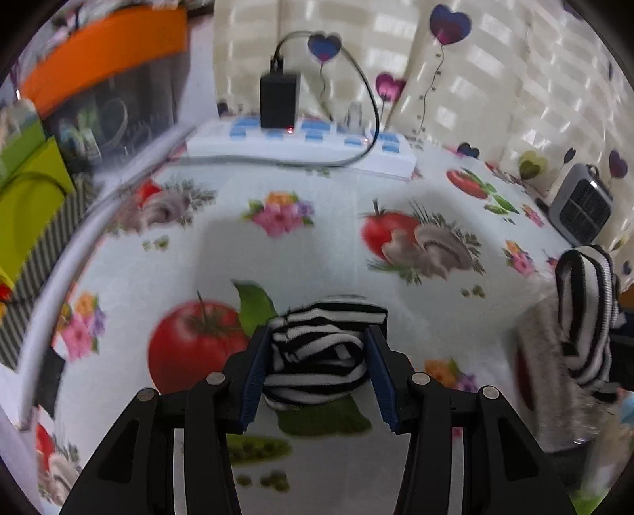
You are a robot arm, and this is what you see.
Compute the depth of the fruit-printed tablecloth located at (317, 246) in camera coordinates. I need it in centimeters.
17.2 cm
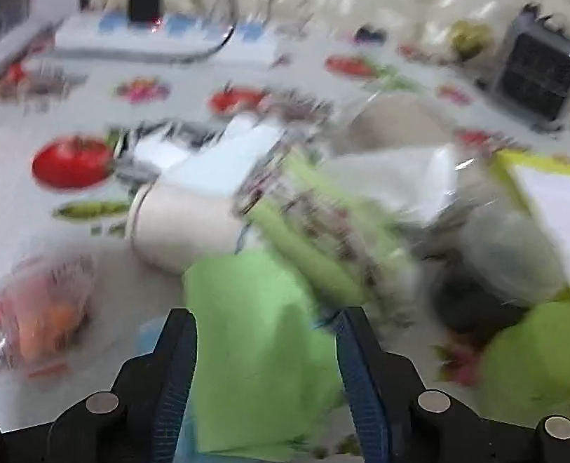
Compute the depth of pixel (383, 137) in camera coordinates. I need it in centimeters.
28.6 cm
